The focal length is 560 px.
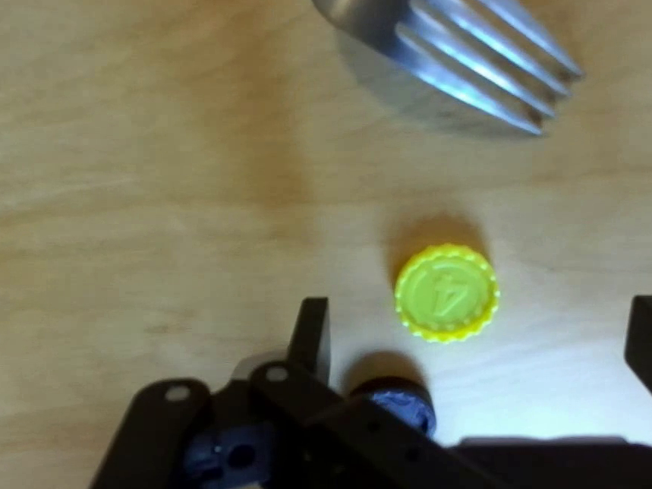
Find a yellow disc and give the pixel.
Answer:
[445, 294]

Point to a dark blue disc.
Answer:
(408, 409)

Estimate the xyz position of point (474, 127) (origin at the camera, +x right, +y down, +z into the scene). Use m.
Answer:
(0.041, -0.032, 0.149)

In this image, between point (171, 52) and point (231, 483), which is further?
point (171, 52)

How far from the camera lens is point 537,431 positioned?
19.1 cm

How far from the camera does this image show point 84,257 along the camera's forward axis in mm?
174

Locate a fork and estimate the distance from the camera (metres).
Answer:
(449,37), 0.128 metres

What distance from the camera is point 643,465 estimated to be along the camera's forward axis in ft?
0.282

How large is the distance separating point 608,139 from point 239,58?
0.333 feet

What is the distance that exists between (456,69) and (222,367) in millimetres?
119

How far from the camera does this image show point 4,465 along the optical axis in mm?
210

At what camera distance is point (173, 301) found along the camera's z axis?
0.178 metres

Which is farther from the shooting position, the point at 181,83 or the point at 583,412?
the point at 583,412

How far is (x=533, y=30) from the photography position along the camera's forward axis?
13.1 centimetres

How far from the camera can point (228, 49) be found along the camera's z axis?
146 millimetres

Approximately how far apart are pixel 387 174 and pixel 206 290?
2.62 inches

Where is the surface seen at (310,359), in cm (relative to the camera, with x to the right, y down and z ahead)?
(-0.3, 2.6, 12.7)

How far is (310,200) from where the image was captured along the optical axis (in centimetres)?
16.1

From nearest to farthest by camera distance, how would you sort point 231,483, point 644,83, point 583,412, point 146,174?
point 231,483, point 644,83, point 146,174, point 583,412

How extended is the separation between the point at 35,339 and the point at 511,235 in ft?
0.501
